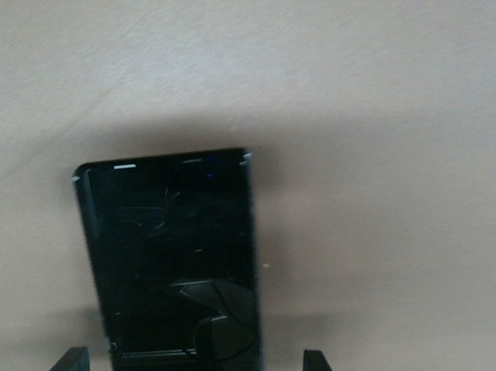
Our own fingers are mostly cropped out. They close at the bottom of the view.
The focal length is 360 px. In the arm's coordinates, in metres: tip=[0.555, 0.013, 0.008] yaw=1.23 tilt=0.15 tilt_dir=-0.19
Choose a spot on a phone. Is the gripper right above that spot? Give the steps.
Phone: at (168, 219)
Going straight down, the gripper lands at: (199, 358)
Gap right in the picture ≈ -0.010 m
Gap up in the picture ≈ 0.067 m
Picture right, in the arm's axes = (cos(yaw), sin(yaw)) = (cos(1.23), sin(1.23)) = (0.334, 0.942)
Picture up, in the arm's axes = (-sin(yaw), cos(yaw)) = (-0.942, 0.334)
Move = gap right * picture right + gap up * picture up = -0.010 * (0.334, 0.942) + 0.067 * (-0.942, 0.334) = (-0.066, 0.013) m
Target = tip + move = (0.555, 0.013) + (-0.066, 0.013) = (0.489, 0.026) m
Distance to move = sqrt((-0.066)^2 + 0.013^2) = 0.067 m
Lined up (within 0.02 m)? 0.067 >= 0.02, so no
